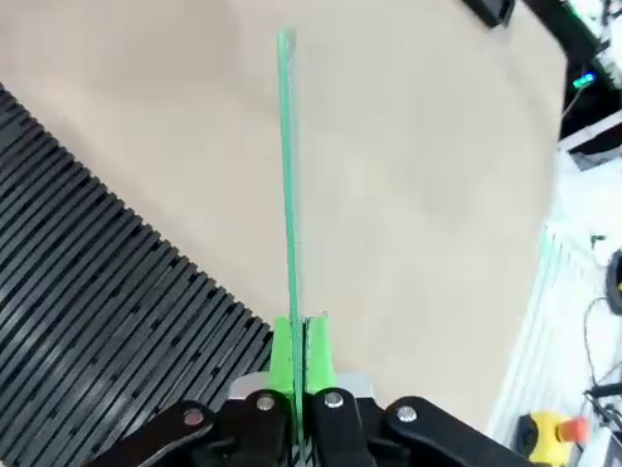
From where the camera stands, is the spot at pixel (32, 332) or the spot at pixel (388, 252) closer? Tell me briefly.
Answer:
The spot at pixel (32, 332) sits closer.
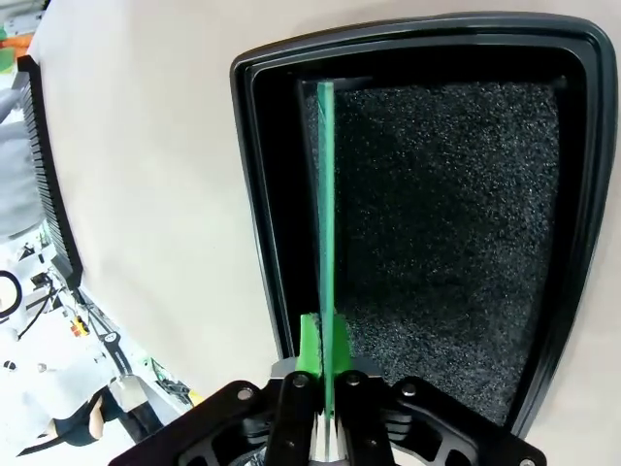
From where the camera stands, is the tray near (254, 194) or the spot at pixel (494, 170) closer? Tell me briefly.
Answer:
The spot at pixel (494, 170) sits closer.
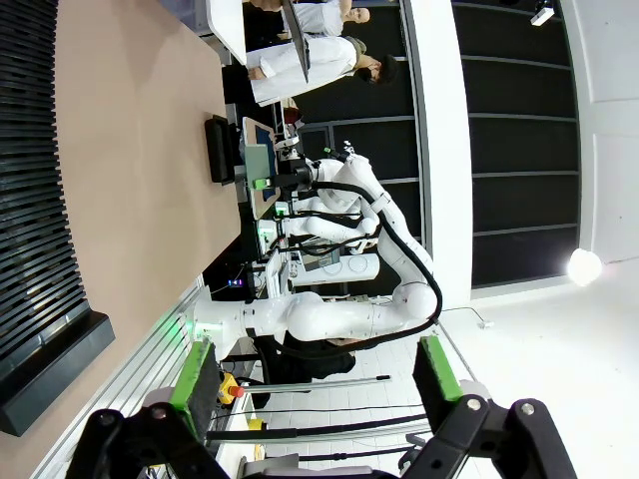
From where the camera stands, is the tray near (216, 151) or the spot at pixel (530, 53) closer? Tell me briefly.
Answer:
The tray near (216, 151) sits closer.
